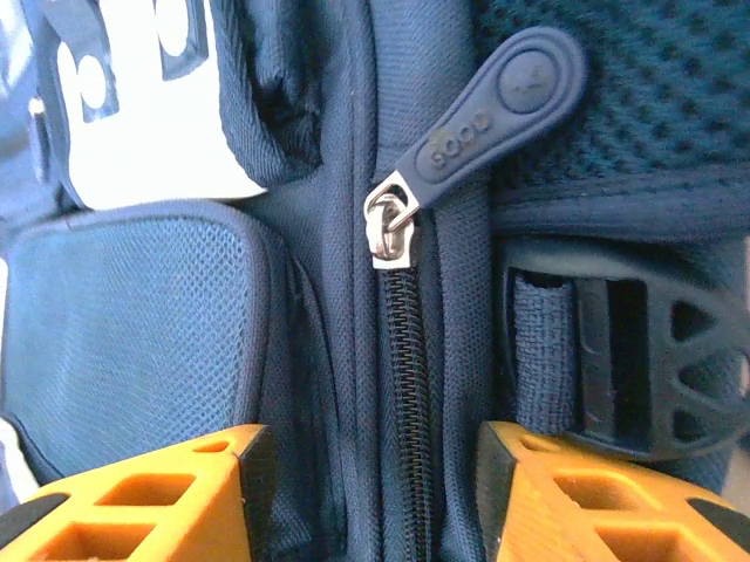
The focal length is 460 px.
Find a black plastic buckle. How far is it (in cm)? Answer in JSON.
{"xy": [636, 293], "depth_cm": 7.1}
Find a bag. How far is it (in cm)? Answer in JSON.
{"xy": [172, 322], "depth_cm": 11.9}
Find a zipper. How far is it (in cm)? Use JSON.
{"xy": [530, 82], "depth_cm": 6.9}
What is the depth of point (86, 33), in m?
0.14
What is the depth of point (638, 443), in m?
0.07
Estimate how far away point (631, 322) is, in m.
0.07
